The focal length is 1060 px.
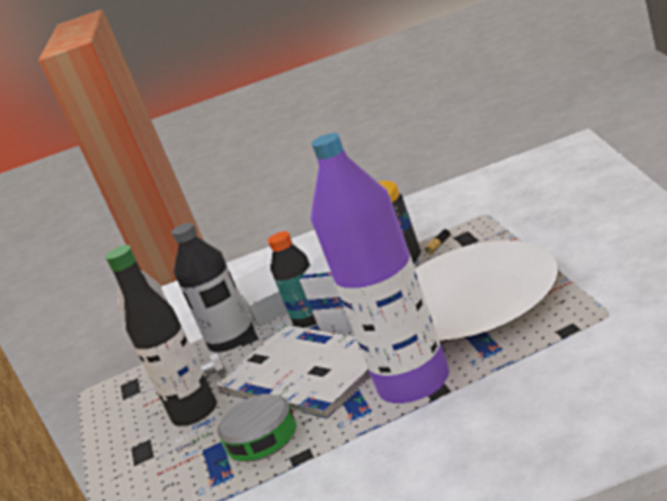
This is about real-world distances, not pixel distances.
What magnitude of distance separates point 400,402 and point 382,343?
82 mm

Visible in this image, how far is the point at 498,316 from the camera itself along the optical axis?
1279mm

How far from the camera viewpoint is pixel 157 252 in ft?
9.571

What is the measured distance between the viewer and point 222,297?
1.419m

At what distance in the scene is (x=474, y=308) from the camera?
1.316 m

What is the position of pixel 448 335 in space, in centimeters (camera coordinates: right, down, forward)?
(13.6, 10.1, 125.9)

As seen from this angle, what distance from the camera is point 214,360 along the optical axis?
1385 mm

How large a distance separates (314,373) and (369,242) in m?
0.251

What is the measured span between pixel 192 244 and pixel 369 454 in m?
0.414

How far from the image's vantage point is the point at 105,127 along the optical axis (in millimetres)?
2767

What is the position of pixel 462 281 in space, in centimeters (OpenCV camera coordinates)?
(16.9, 4.2, 138.7)

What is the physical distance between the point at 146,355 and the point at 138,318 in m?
0.049

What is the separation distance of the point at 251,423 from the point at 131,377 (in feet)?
1.081

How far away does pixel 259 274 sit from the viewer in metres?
1.539

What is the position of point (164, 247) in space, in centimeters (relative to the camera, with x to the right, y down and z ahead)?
(-45.4, -0.9, 291.4)

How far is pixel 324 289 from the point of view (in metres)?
1.359

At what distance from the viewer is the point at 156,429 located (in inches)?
52.43
